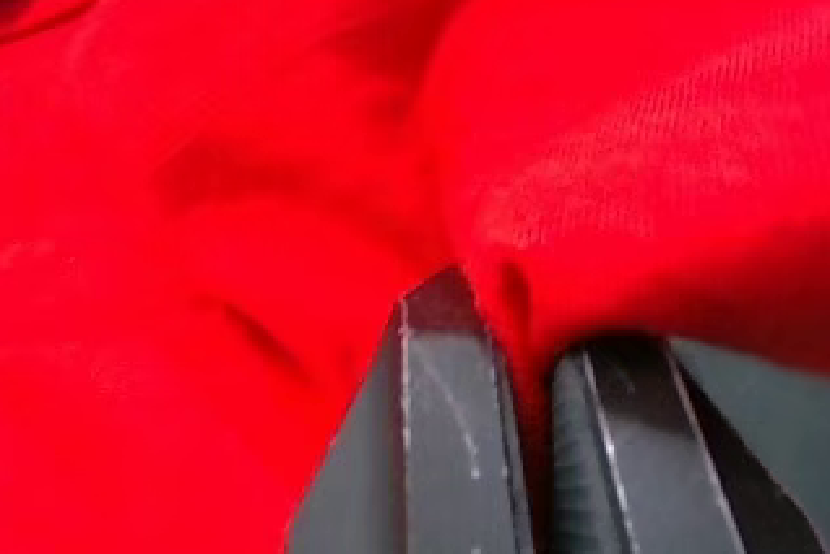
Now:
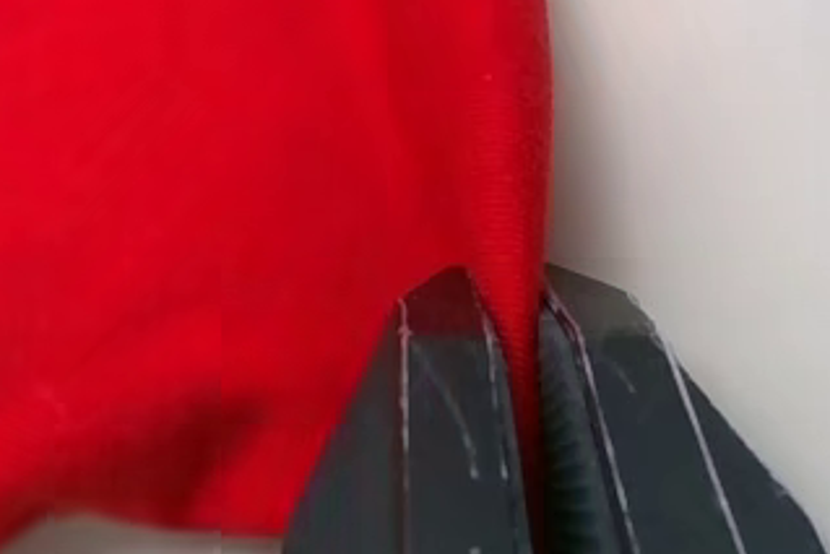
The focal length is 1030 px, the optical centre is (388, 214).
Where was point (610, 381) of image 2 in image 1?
on the gripper
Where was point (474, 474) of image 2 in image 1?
on the gripper
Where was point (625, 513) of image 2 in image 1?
on the gripper
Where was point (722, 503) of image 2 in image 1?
on the gripper
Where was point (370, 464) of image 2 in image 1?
on the gripper
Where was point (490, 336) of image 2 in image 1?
on the gripper
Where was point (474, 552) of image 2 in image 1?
on the gripper
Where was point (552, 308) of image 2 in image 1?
on the gripper
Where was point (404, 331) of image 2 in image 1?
on the gripper
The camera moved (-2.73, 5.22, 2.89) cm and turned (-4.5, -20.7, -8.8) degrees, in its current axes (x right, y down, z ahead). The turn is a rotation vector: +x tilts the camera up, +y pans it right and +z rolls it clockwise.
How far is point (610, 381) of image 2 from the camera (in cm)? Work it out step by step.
In image 1: it moves with the camera, so can't triangulate
Depth ≈ 7.2 cm
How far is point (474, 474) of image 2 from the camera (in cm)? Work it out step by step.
In image 1: it moves with the camera, so can't triangulate
Depth ≈ 6.6 cm
